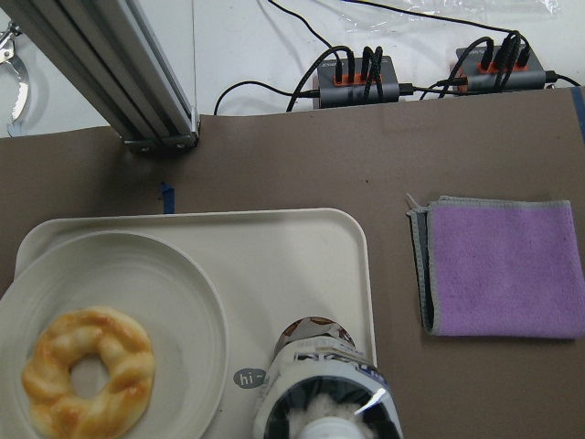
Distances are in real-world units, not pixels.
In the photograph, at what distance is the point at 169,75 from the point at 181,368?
234 mm

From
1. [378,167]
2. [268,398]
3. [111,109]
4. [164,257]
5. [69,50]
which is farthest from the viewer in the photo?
[378,167]

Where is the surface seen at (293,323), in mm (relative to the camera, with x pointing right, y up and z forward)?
(0, -87, 351)

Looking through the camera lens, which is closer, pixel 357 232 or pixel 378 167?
pixel 357 232

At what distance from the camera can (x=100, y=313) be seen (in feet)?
1.107

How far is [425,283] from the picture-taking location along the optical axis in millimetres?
367

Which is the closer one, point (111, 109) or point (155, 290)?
point (111, 109)

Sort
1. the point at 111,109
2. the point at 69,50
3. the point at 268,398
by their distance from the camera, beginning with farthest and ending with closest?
the point at 111,109
the point at 69,50
the point at 268,398

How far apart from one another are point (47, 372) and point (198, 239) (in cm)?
15.6

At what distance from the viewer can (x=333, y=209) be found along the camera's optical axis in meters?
0.378

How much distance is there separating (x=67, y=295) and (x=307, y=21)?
442mm

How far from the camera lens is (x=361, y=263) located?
0.371 metres

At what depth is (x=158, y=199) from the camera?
39.4cm

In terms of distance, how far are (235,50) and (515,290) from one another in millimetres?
433

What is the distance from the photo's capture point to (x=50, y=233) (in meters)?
0.382

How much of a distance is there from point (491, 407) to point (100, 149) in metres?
0.417

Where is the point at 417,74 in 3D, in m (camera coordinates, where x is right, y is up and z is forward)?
(0.157, 0.183, 0.537)

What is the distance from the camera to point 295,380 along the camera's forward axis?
0.209 metres

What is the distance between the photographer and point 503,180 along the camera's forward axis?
0.393 m

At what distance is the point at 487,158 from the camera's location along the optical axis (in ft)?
1.307

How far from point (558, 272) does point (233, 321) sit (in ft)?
0.907

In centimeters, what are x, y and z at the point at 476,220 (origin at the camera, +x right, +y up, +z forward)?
(16.1, -0.2, 37.1)
